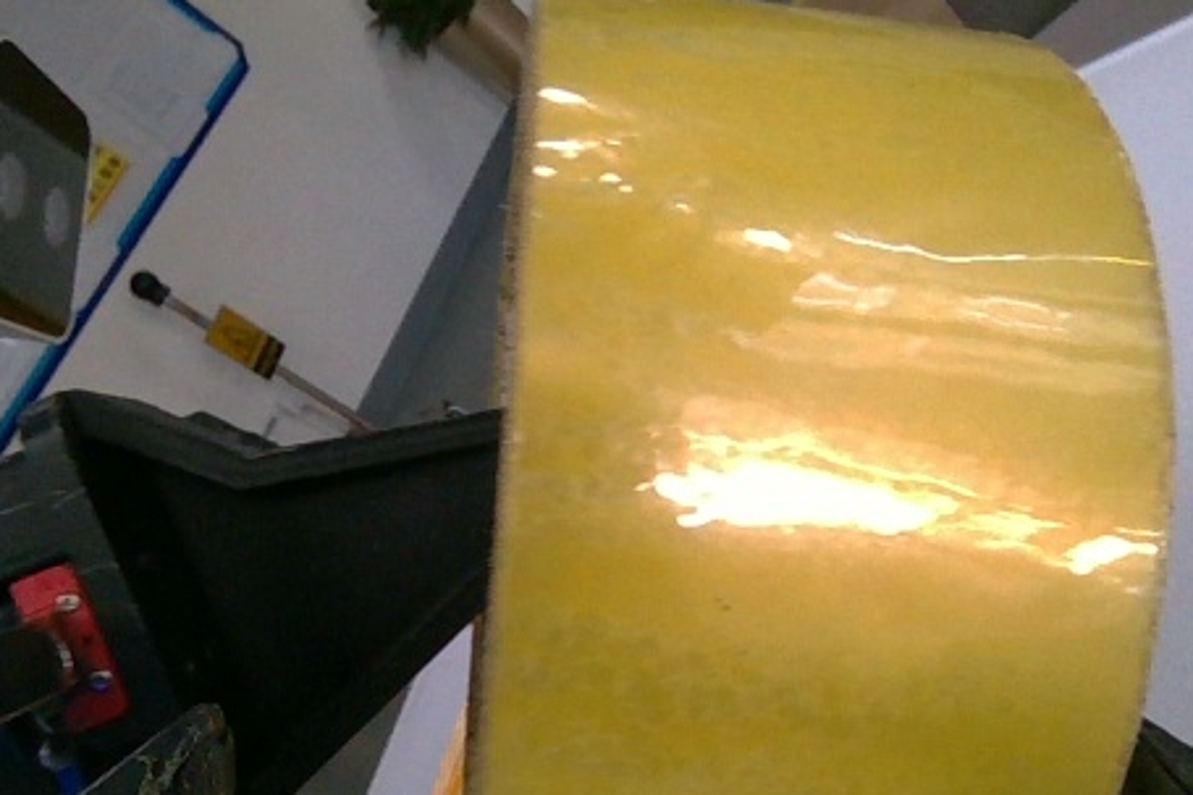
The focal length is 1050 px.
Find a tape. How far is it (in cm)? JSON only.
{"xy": [832, 491], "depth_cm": 7.5}
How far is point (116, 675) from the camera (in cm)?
12.9
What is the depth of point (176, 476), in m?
0.14
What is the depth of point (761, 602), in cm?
7.5
